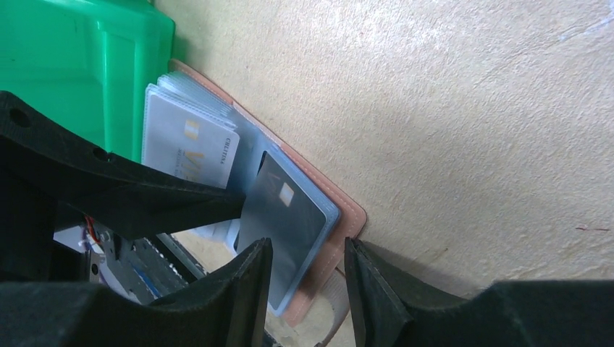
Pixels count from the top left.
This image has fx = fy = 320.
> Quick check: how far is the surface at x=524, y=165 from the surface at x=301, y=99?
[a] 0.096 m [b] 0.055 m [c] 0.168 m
a
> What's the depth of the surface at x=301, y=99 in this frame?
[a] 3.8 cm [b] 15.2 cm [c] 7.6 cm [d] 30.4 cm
b
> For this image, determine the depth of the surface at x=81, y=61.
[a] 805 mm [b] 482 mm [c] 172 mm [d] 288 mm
d
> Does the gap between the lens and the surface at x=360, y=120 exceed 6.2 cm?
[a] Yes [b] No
a
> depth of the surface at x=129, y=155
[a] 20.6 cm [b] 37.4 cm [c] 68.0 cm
a
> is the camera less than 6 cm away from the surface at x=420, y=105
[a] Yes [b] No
b
